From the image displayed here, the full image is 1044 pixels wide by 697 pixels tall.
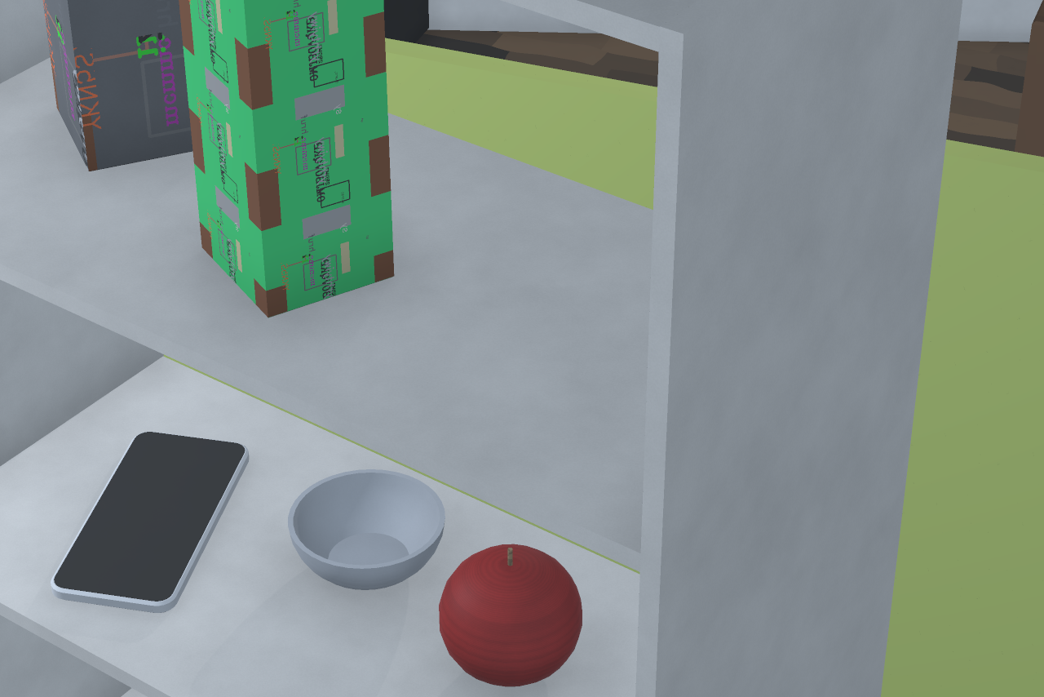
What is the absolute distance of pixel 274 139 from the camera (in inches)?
40.89

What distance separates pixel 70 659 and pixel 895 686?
2.195 ft

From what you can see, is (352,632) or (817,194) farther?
(352,632)

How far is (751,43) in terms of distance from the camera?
0.852 m

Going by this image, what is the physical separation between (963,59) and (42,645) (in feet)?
9.612

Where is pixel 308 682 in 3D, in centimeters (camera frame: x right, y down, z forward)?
(-11.2, 17.6, 123.1)

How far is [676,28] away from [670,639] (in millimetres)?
287

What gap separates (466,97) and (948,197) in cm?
35.1

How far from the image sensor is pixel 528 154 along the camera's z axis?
1681 mm

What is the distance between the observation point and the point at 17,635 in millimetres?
1452

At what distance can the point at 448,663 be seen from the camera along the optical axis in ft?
4.079

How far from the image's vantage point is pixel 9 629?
4.735 feet

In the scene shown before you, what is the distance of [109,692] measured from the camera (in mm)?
1553

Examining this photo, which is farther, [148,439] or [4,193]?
[148,439]

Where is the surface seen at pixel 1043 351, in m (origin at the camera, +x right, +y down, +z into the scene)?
(0.360, 0.002, 1.613)

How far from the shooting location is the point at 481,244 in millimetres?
1141

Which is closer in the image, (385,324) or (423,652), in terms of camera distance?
(385,324)
